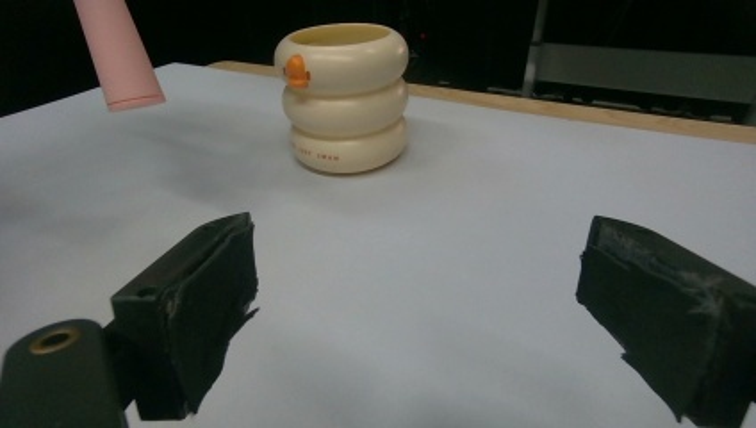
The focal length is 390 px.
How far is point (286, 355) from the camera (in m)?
0.184
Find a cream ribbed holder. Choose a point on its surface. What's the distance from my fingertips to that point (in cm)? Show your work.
Where the fingertips would meet: pixel (408, 236), depth: about 11.2 cm
Cream ribbed holder: pixel (339, 61), depth: about 26.0 cm
Forward = object depth - fingertip depth = 26.0 - 11.2 = 14.8 cm
Right of the fingertips: about -3.4 cm
Down from the fingertips: about -10.9 cm
Distance = sqrt(forward^2 + right^2 + down^2) = sqrt(14.8^2 + (-3.4)^2 + (-10.9)^2) = 18.7 cm
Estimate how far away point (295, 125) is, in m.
0.307
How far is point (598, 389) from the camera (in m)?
0.164
